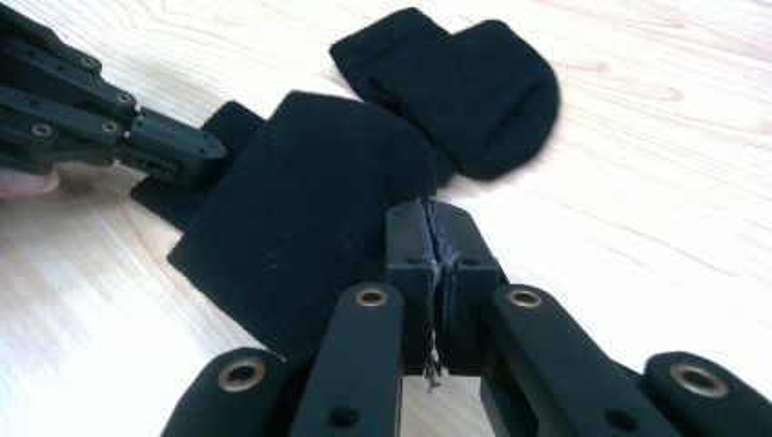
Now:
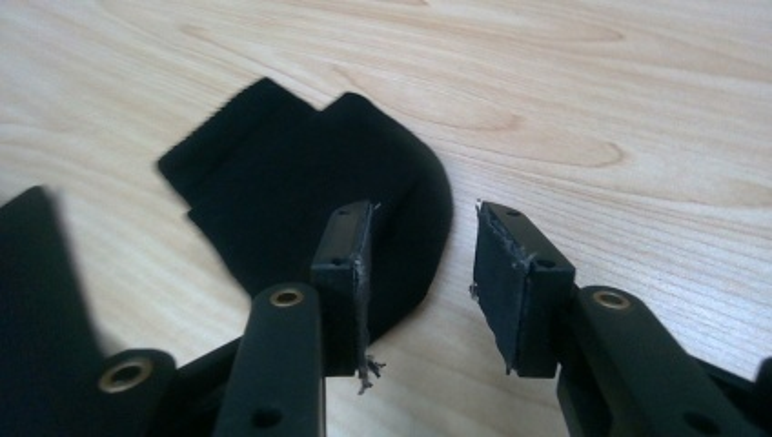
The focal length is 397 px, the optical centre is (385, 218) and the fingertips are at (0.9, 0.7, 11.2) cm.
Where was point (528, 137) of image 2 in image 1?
[611, 77]
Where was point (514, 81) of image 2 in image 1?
[602, 42]
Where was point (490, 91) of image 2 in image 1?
[583, 46]
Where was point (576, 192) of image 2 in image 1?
[644, 112]
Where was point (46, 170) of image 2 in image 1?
[217, 48]
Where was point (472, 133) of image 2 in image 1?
[569, 69]
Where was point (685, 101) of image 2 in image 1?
[727, 70]
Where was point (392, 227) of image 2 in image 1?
[517, 107]
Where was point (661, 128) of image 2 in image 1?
[709, 83]
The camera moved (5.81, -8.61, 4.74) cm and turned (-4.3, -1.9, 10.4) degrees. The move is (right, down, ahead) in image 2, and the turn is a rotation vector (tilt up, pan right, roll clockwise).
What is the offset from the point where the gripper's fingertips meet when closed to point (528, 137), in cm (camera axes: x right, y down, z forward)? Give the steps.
Same point in image 1: (611, 77)
Lens distortion: small
Corrected for the turn = (611, 77) rotated by (4.3, 1.9, -10.4) degrees = (603, -3)
Shift in y = -3 − 137 = -140 px
Pixels from centre = -3 − 218 = -221 px
Depth = (focal length × move down − pixels from centre × move ahead) ÷ shift = (397 × (-8.61) − (-221) × 4.74) ÷ (-140) = (-3418.17 − (-1047.54)) ÷ (-140) = -2370.63 ÷ (-140) = 16.9 cm
Right of the camera = (x − centre x) × depth ÷ focal length = (528 − 385) × 16.9 ÷ 397 = 6.1 cm
Down from the camera = (y − centre y) × depth ÷ focal length = (137 − 218) × 16.9 ÷ 397 = -3.4 cm
Offset = (right, down, depth) − fingertips = (6.1, -3.4, 16.9) − (0.9, 0.7, 11.2) = (5.2, -4.1, 5.7) cm
If I closed now, would that point be between the fingertips? no
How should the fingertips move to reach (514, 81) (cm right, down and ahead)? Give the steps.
Same point in image 1: (602, 42)
Lens distortion: small
Corrected for the turn = (602, 42) rotated by (4.3, 1.9, -10.4) degrees = (588, -39)
Shift in y = -39 − 81 = -120 px
Pixels from centre = -39 − 218 = -257 px
Depth = (focal length × move down − pixels from centre × move ahead) ÷ shift = (397 × (-8.61) − (-257) × 4.74) ÷ (-120) = (-3418.17 − (-1218.18)) ÷ (-120) = -2199.99 ÷ (-120) = 18.3 cm
Right of the camera = (x − centre x) × depth ÷ focal length = (514 − 385) × 18.3 ÷ 397 = 5.9 cm
Down from the camera = (y − centre y) × depth ÷ focal length = (81 − 218) × 18.3 ÷ 397 = -6.3 cm
Offset = (right, down, depth) − fingertips = (5.9, -6.3, 18.3) − (0.9, 0.7, 11.2) = (5.0, -7.0, 7.1) cm
If I closed now, would that point be between the fingertips? no
